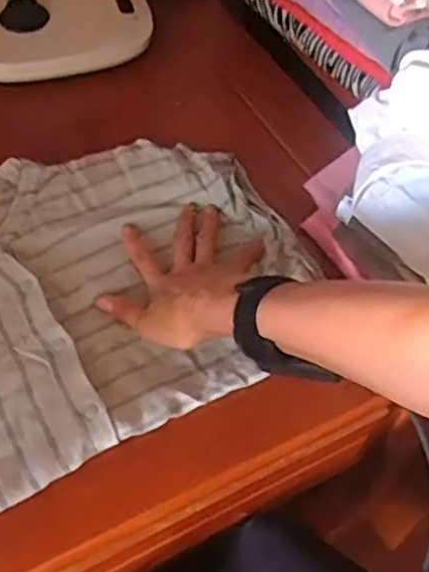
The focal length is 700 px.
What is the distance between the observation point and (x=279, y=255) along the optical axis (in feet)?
2.115

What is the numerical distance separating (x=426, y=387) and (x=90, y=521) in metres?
0.265

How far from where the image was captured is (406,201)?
1.834 ft

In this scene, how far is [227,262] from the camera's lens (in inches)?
25.26

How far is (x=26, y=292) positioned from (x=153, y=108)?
311 mm

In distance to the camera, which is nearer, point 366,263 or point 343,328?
point 343,328

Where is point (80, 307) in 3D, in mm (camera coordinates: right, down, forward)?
(-114, 19, 595)

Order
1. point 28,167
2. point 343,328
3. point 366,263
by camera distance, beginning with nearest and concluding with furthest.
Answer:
1. point 343,328
2. point 366,263
3. point 28,167

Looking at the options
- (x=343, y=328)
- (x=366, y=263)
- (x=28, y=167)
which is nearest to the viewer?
(x=343, y=328)

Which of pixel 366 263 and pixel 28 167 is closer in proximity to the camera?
pixel 366 263

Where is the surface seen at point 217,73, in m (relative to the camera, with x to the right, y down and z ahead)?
(0.002, -0.236, 0.816)

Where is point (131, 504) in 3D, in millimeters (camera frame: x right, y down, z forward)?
(-62, 163, 509)

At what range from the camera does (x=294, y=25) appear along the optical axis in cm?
75.5

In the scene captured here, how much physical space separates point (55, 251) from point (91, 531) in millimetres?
262

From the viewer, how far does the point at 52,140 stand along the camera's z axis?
808 mm

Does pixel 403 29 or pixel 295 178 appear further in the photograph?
pixel 295 178

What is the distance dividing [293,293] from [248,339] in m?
0.055

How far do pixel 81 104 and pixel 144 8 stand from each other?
0.135m

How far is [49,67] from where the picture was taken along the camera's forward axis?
0.805 metres

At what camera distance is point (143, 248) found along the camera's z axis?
25.36 inches

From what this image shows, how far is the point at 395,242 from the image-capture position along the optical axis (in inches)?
21.96

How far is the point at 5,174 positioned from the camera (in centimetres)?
68.3

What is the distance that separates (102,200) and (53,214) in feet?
0.163
